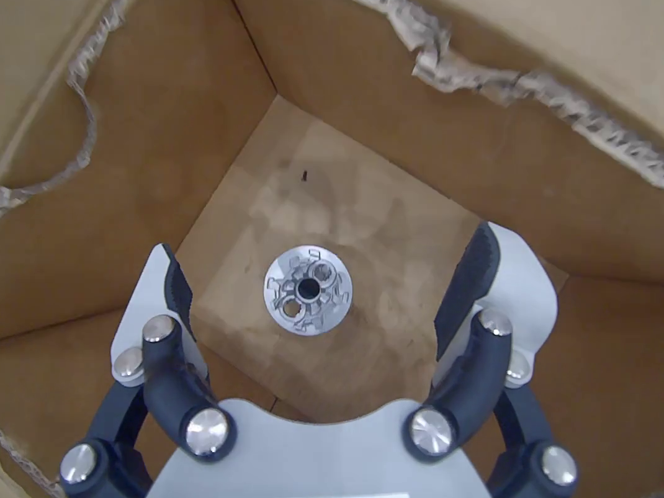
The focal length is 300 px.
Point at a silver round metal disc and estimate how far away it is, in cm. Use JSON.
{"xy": [308, 289], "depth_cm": 23.1}
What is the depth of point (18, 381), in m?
0.136
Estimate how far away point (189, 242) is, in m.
0.254
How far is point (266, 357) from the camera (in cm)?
24.2
